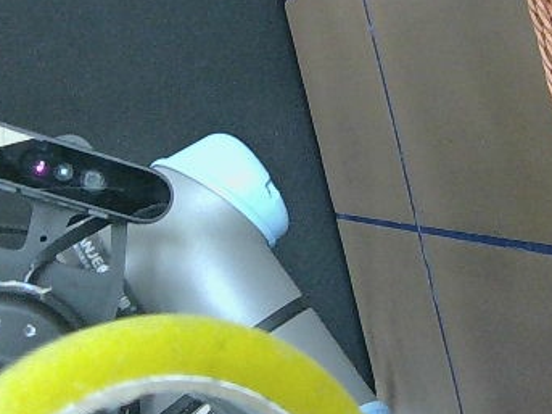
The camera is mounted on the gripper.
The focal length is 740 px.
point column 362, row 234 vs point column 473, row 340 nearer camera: point column 473, row 340
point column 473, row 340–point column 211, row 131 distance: 0.64 meters
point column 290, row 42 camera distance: 1.35 meters
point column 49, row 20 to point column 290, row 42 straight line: 0.42 meters
